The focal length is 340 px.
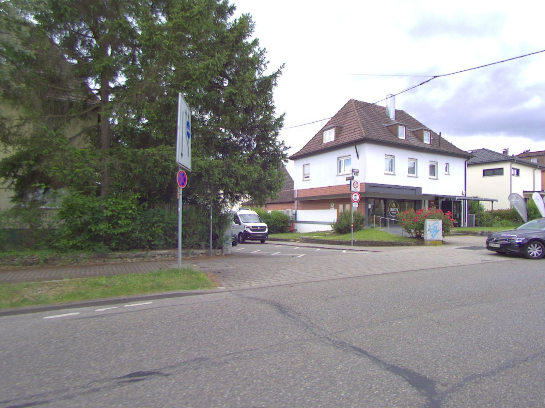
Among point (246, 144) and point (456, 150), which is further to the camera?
point (456, 150)

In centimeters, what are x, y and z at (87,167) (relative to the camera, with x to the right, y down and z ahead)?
(-455, -86, 811)

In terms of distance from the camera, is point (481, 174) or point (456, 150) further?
point (481, 174)

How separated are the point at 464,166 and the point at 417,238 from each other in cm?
1833

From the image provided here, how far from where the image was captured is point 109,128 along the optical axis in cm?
1192

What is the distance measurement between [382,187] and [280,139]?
51.6 ft

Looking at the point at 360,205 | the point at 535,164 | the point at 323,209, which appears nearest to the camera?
the point at 360,205

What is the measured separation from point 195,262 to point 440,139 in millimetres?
29908

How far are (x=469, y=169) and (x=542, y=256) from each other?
2933 centimetres

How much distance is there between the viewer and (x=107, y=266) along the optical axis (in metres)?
8.56

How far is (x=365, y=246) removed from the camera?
1678cm

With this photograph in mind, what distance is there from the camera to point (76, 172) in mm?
7993

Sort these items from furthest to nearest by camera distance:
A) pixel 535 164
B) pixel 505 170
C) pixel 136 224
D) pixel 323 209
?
pixel 535 164, pixel 505 170, pixel 323 209, pixel 136 224

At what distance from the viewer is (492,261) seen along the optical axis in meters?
11.0

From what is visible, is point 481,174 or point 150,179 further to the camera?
point 481,174

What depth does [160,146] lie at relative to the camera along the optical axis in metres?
9.95

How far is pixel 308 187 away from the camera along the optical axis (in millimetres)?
31177

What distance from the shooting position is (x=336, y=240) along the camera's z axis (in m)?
20.2

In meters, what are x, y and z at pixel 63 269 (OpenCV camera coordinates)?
(-5.10, 1.53, 8.01)

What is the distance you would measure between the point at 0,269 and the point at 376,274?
9179 millimetres

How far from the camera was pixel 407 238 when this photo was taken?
58.1 feet

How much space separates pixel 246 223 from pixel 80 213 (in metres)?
15.4

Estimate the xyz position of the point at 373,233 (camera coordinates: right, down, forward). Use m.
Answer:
(5.97, 1.66, 20.09)
